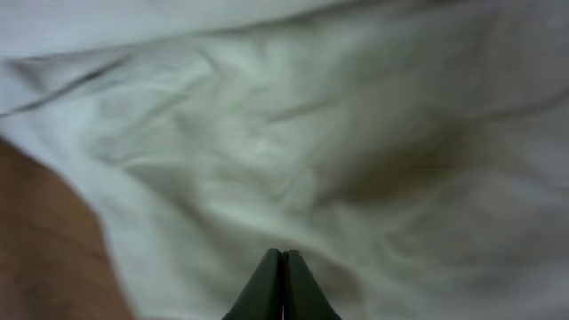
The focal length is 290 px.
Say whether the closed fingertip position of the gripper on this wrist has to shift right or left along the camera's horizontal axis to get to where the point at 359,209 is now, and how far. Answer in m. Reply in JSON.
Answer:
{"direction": "right", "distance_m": 0.036}

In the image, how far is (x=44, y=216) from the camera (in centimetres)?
27.6

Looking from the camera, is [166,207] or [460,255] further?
[166,207]

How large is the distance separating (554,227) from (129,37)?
219 millimetres

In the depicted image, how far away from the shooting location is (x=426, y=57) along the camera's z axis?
10.5cm

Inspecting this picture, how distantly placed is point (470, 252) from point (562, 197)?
3.6 cm

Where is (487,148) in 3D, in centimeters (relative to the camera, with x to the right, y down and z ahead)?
(7.5, -0.4, 10.5)

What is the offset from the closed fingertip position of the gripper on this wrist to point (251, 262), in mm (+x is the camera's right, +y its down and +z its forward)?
(-18, 26, 75)

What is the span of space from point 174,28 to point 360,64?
0.10 meters

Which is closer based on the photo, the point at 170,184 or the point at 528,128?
the point at 528,128

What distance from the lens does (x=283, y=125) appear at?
0.14m

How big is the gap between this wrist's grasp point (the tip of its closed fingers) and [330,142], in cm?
6.0

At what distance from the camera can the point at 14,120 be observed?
251 mm

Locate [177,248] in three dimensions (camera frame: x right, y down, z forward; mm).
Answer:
(-72, 62, 199)

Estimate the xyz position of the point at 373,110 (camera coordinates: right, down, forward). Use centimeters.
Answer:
(3.8, -2.0, 11.9)

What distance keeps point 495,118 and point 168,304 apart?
237 millimetres

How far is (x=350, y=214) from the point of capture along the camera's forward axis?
0.445 ft

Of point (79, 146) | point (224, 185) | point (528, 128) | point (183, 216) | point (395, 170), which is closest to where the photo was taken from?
point (528, 128)

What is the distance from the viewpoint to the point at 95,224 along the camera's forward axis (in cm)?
23.7

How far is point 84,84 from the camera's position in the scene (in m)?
0.20

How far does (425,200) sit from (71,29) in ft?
0.76

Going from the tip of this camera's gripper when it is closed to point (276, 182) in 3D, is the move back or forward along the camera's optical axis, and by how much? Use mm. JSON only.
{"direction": "forward", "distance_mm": 54}

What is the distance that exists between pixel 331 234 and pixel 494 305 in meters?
0.07

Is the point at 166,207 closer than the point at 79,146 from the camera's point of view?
Yes

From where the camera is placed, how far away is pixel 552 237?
10.3 cm

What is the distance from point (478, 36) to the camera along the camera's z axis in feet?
0.32

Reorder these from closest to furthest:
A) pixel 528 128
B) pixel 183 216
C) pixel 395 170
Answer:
1. pixel 528 128
2. pixel 395 170
3. pixel 183 216
